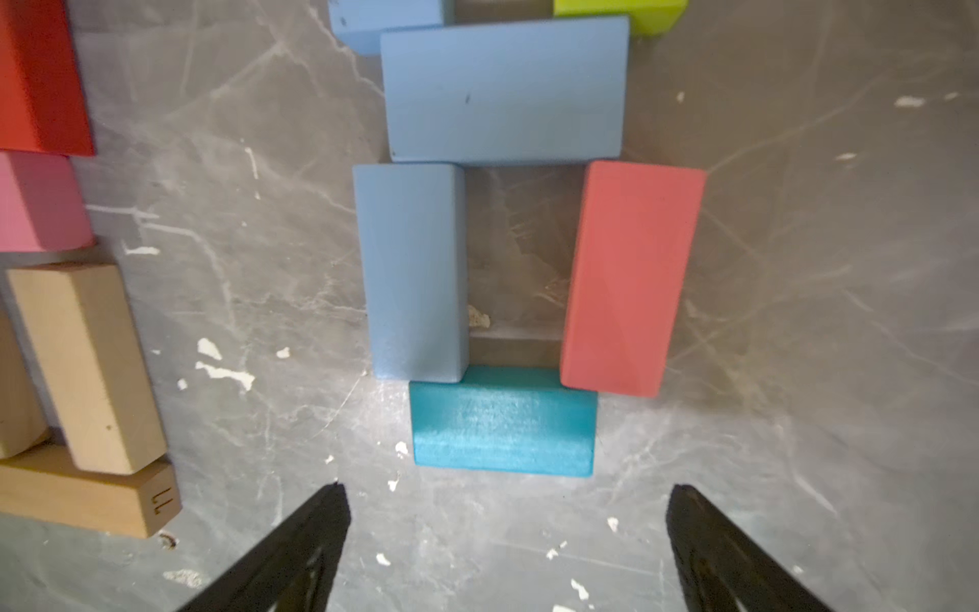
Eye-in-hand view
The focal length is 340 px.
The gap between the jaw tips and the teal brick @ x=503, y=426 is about 21 mm.
